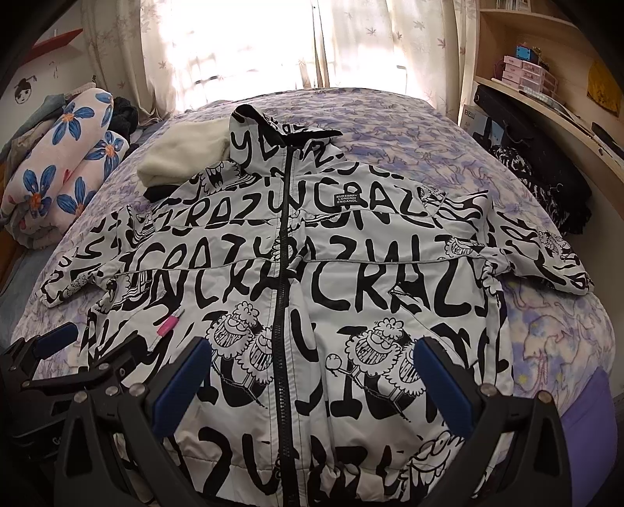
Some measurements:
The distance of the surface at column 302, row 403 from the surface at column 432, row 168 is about 56.5 centimeters.
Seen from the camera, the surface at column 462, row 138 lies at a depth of 59.4 centimeters.
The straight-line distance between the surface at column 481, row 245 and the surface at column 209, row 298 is 41.8 centimeters.
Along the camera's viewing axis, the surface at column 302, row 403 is 19.8 centimeters out.
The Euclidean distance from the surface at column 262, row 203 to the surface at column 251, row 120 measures 24.3 centimeters.
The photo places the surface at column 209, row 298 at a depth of 30.5 centimeters.
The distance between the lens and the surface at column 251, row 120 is 48.8 centimeters.
